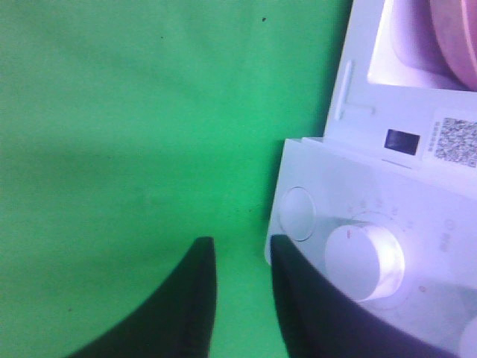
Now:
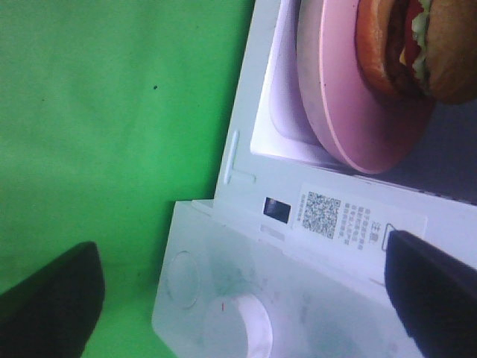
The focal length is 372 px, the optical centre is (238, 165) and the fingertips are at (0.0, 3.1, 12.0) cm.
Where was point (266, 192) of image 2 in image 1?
[388, 124]
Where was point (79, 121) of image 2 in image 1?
[194, 57]
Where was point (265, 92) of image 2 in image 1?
[386, 12]
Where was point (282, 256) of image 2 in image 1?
[417, 184]
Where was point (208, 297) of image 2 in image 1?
[326, 229]
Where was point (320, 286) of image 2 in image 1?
[469, 210]
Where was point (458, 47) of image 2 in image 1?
out of view
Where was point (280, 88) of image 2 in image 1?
[402, 9]
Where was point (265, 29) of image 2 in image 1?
out of view
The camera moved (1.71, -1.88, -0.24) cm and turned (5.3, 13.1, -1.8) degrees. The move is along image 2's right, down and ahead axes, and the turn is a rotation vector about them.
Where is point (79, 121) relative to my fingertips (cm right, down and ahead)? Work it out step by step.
Match in image 1: (194, 57)
Lens distortion: small
Without the rotation = (194, 57) rotated by (-5.3, -13.1, 1.8) degrees = (109, 86)
Parallax in y = 86 − 121 = -35 px
Pixels from centre = 86 − 165 = -79 px
Depth = (focal length × move down − pixels from centre × move ahead) / parallax = (372 × (-1.88) − (-79) × (-0.24)) / (-35) = (-699.36 − 18.96) / (-35) = -718.32 / (-35) = 20.5 cm
Right of the camera = (x − centre x) × depth / focal length = (79 − 238) × 20.5 / 372 = -8.8 cm
Down from the camera = (y − centre y) × depth / focal length = (121 − 165) × 20.5 / 372 = -2.4 cm
Offset = (right, down, depth) − fingertips = (-8.8, -2.4, 20.5) − (0.0, 3.1, 12.0) = (-8.8, -5.5, 8.5) cm
If I closed now, would that point be between the fingertips? no
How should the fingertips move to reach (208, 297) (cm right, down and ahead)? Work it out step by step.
Match in image 1: (326, 229)
Lens distortion: small
Without the rotation = (326, 229) rotated by (-5.3, -13.1, 1.8) degrees = (238, 264)
Parallax in y = 264 − 297 = -33 px
Pixels from centre = 264 − 165 = 99 px
Depth = (focal length × move down − pixels from centre × move ahead) / parallax = (372 × (-1.88) − 99 × (-0.24)) / (-33) = (-699.36 − (-23.76)) / (-33) = -675.6 / (-33) = 20.5 cm
Right of the camera = (x − centre x) × depth / focal length = (208 − 238) × 20.5 / 372 = -1.7 cm
Down from the camera = (y − centre y) × depth / focal length = (297 − 165) × 20.5 / 372 = 7.3 cm
Offset = (right, down, depth) − fingertips = (-1.7, 7.3, 20.5) − (0.0, 3.1, 12.0) = (-1.7, 4.2, 8.5) cm
If I closed now, would that point be between the fingertips? no
